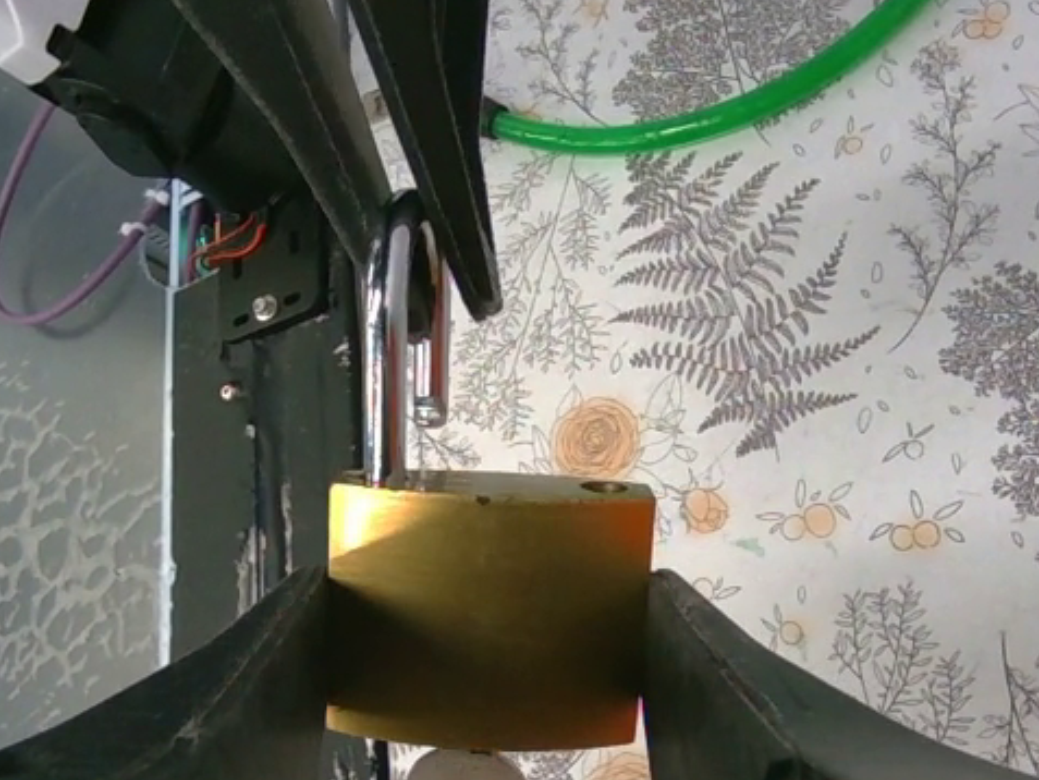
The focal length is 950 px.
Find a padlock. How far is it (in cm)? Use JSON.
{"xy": [486, 563], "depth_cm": 13.4}
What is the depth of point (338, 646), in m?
0.139
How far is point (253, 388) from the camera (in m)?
0.503
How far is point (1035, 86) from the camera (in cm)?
35.3
